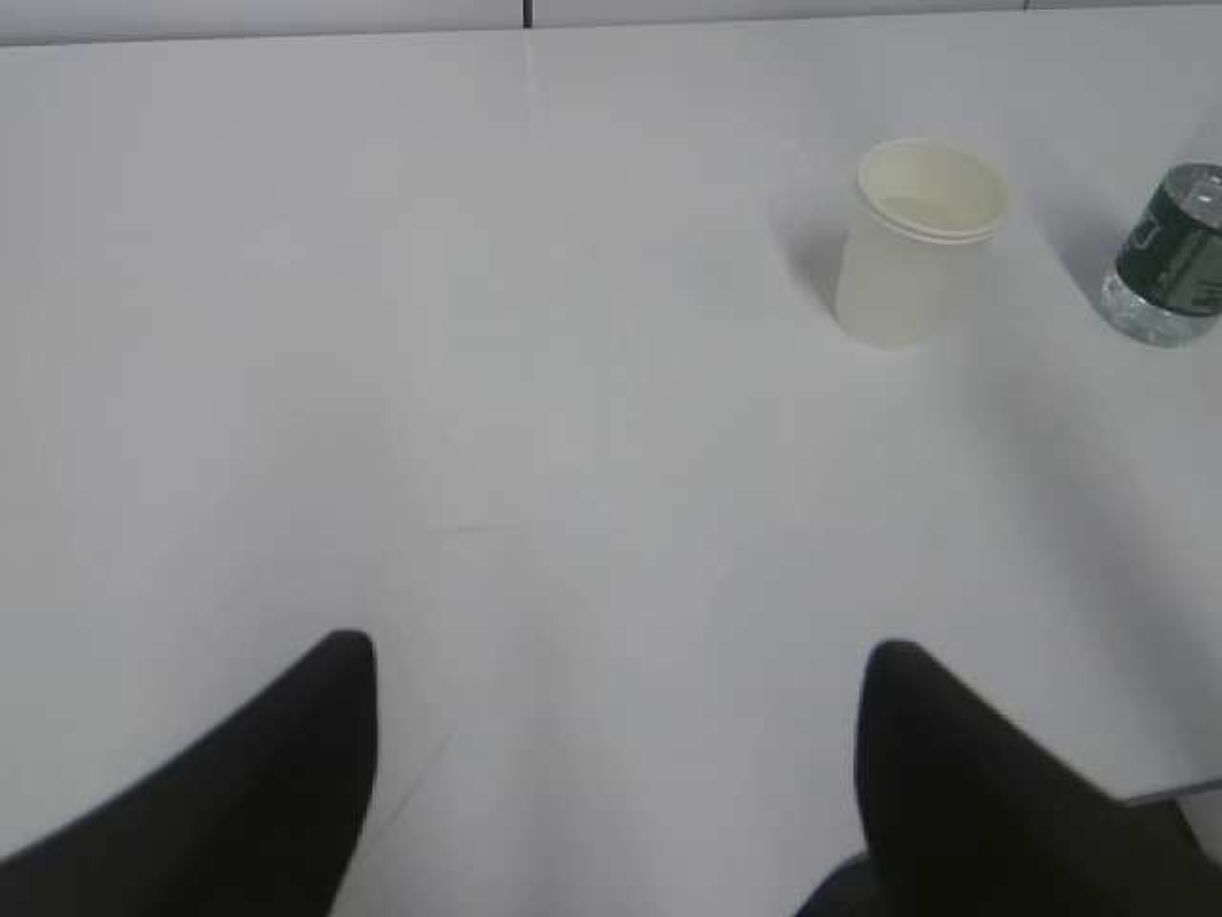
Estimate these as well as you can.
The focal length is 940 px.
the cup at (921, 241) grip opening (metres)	0.06
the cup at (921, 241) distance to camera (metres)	0.43
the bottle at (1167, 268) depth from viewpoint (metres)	0.47
